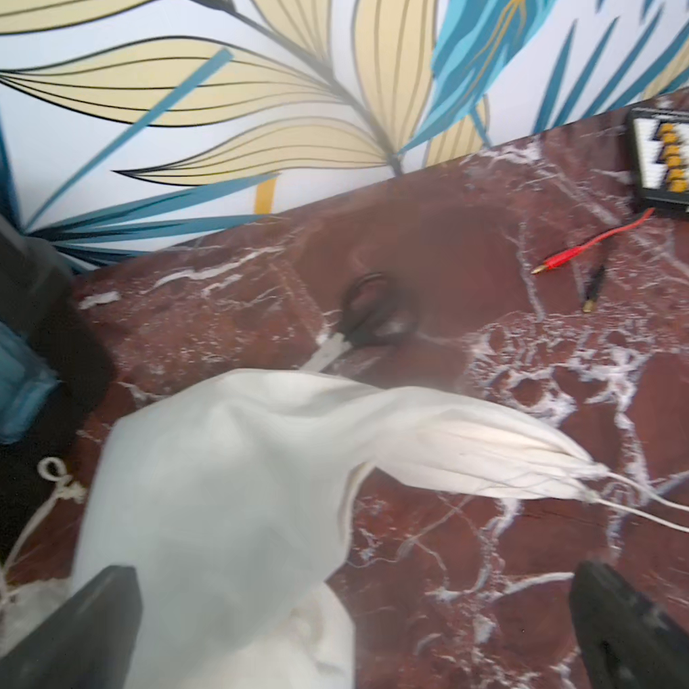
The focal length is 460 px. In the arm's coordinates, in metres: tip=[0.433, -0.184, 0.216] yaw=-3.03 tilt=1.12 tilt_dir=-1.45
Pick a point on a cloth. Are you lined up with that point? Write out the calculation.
Cloth: at (252, 649)
Going straight down, the gripper lands at: (363, 654)
Gap right in the image ~ -0.051 m
Gap up in the image ~ -0.001 m
Image right, in the arm's axes = (cos(yaw), sin(yaw)) = (cos(-3.03), sin(-3.03)) = (-0.994, -0.111)
Image up, in the arm's axes = (-sin(yaw), cos(yaw)) = (0.111, -0.994)
Move = gap right * image right + gap up * image up = -0.051 * (-0.994, -0.111) + (-0.001) * (0.111, -0.994) = (0.051, 0.007) m
Target = tip + move = (0.433, -0.184) + (0.051, 0.007) = (0.484, -0.177) m
Distance to move = sqrt(0.051**2 + 0.007**2) = 0.051 m
Lined up (within 0.02 m)? 0.051 >= 0.02, so no
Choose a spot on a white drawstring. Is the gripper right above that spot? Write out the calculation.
White drawstring: at (67, 491)
Going straight down, the gripper lands at: (363, 654)
Gap right in the image ~ -0.200 m
Gap up in the image ~ 0.087 m
Image right, in the arm's axes = (cos(yaw), sin(yaw)) = (cos(-3.03), sin(-3.03)) = (-0.994, -0.111)
Image up, in the arm's axes = (-sin(yaw), cos(yaw)) = (0.111, -0.994)
Move = gap right * image right + gap up * image up = -0.200 * (-0.994, -0.111) + 0.087 * (0.111, -0.994) = (0.208, -0.064) m
Target = tip + move = (0.433, -0.184) + (0.208, -0.064) = (0.641, -0.248) m
Distance to move = sqrt(0.208**2 + (-0.064)**2) = 0.218 m
Lined up (within 0.02 m)? 0.218 >= 0.02, so no
